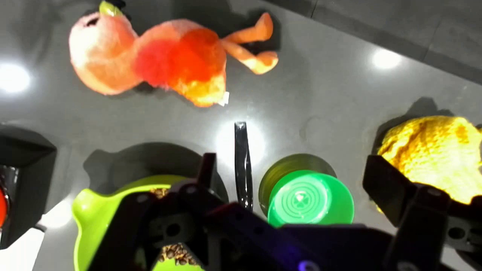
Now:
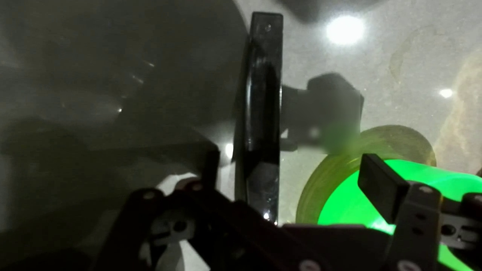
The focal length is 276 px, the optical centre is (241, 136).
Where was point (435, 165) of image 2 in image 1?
[342, 178]
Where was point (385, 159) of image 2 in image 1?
[310, 176]
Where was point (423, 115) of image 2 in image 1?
[326, 154]
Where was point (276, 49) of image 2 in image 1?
[245, 134]
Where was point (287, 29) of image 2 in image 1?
[249, 126]
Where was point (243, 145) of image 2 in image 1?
[236, 171]
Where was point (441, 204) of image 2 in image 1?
on the gripper
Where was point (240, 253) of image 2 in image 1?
on the gripper
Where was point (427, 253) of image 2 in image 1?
on the gripper
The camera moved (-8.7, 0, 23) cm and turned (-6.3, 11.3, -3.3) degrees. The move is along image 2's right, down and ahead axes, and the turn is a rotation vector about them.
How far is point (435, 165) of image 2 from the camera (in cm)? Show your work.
Match in image 1: (342, 178)
Lens distortion: small
Corrected for the turn = (342, 178) rotated by (6.3, -11.3, 3.3) degrees = (281, 150)
Parallax in x = 281 − 435 = -154 px
Pixels from centre = 281 − 241 = 40 px
Depth = (focal length × move right − pixels from centre × move ahead) ÷ parallax = (276 × (-8.7) − 40 × 23) ÷ (-154) = (-2401.2 − 920) ÷ (-154) = -3321.2 ÷ (-154) = 21.6 cm
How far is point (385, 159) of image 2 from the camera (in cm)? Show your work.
Match in image 1: (310, 176)
Lens distortion: small
Corrected for the turn = (310, 176) rotated by (6.3, -11.3, 3.3) degrees = (252, 147)
Parallax in x = 252 − 385 = -133 px
Pixels from centre = 252 − 241 = 11 px
Depth = (focal length × move right − pixels from centre × move ahead) ÷ parallax = (276 × (-8.7) − 11 × 23) ÷ (-133) = (-2401.2 − 253) ÷ (-133) = -2654.2 ÷ (-133) = 20.0 cm
